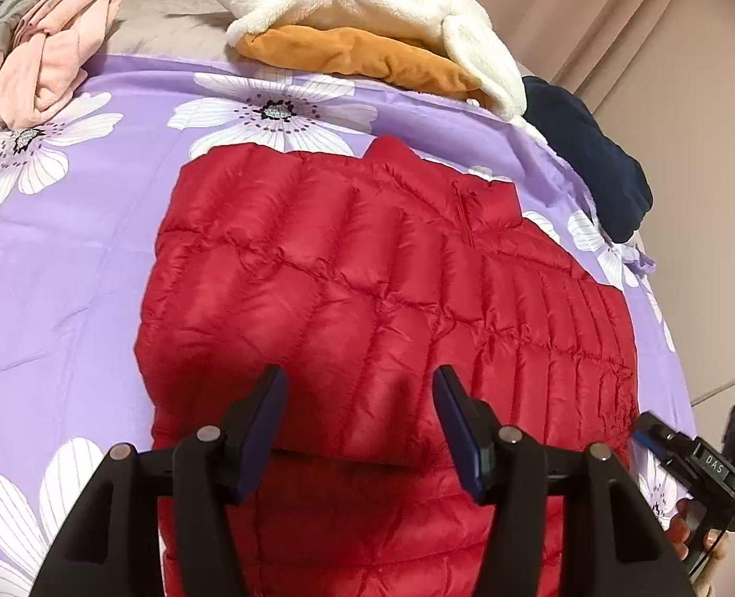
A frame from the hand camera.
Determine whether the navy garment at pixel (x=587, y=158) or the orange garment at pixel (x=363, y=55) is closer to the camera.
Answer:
the orange garment
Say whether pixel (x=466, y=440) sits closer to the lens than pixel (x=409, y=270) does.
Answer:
yes
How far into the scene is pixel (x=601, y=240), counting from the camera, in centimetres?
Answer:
44.2 centimetres
